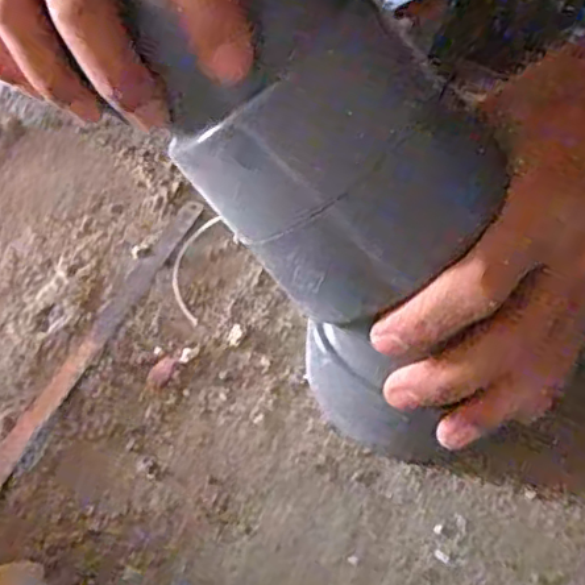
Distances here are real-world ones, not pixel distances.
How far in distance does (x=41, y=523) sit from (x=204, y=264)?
154 millimetres

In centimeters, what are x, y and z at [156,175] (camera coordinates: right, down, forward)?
(-8.0, -6.8, 43.9)

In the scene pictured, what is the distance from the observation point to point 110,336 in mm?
369

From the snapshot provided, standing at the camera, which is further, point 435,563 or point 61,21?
point 435,563

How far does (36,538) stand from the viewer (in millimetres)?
307

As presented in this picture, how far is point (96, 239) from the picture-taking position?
41.4 cm

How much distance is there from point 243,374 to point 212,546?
8.3 centimetres

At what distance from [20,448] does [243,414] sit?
0.099 m

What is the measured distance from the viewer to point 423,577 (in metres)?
0.309

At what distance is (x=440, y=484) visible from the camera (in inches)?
13.23

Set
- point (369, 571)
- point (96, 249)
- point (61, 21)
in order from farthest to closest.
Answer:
point (96, 249) > point (369, 571) > point (61, 21)

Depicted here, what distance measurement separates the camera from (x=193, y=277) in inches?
15.69

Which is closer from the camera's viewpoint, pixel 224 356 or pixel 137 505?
pixel 137 505

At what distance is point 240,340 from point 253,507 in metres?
0.084

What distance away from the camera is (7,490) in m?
0.317

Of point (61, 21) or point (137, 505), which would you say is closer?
point (61, 21)

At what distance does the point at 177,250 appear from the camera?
40.6 centimetres

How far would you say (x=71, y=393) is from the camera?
13.65 inches

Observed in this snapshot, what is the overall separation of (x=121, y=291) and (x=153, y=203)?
2.50 inches

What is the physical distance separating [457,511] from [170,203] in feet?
0.705

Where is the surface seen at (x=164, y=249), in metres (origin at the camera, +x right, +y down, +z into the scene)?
(-0.069, -0.023, 0.405)

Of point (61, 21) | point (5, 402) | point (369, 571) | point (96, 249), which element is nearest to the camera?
point (61, 21)

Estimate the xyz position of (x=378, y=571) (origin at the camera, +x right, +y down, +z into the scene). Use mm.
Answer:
(31, 106, 310)
